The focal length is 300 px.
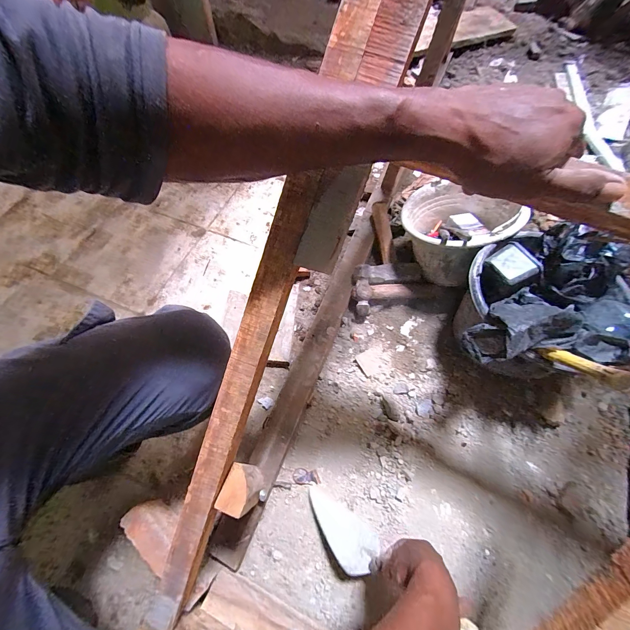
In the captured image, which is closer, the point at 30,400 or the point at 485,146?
the point at 485,146

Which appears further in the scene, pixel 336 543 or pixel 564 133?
pixel 336 543

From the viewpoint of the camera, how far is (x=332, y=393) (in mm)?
637

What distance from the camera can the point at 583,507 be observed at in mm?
545

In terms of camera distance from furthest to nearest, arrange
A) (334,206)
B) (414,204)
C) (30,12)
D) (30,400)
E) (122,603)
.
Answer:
(414,204) → (122,603) → (30,400) → (334,206) → (30,12)

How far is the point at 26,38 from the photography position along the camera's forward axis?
0.149 meters

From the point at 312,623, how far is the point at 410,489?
258mm

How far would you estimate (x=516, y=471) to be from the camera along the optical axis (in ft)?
1.878

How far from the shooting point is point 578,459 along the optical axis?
1.905 feet

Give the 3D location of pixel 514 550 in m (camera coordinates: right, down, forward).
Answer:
(0.349, 0.412, 0.521)

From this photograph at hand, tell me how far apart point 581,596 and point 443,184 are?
2.307 feet

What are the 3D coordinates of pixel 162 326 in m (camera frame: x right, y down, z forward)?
(-0.193, 0.015, 0.378)

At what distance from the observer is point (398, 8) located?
249 millimetres

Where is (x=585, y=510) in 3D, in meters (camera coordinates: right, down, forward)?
(0.493, 0.356, 0.543)

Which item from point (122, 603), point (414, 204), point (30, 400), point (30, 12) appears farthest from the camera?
point (414, 204)

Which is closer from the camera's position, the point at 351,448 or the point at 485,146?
the point at 485,146

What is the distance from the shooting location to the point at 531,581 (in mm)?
504

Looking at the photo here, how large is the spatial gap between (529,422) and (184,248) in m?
0.911

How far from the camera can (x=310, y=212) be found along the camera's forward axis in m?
0.288

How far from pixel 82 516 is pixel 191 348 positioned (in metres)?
0.465

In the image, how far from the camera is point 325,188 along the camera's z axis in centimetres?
28.0

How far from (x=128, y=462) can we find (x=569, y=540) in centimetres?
82.5

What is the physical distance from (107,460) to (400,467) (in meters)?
0.568
